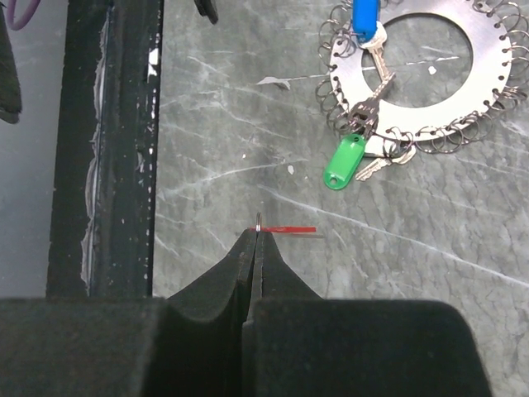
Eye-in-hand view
Does the width of the green tag exceed 5 cm? Reply YES or NO. Answer: NO.
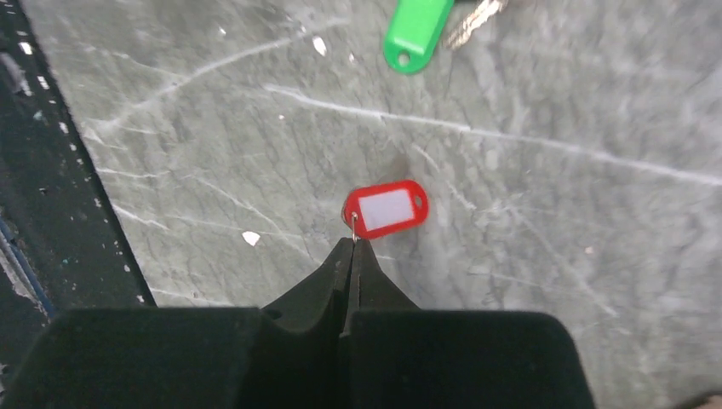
Does the width of the red-tagged key exceed 1.2 cm? Reply YES or NO. Answer: YES.
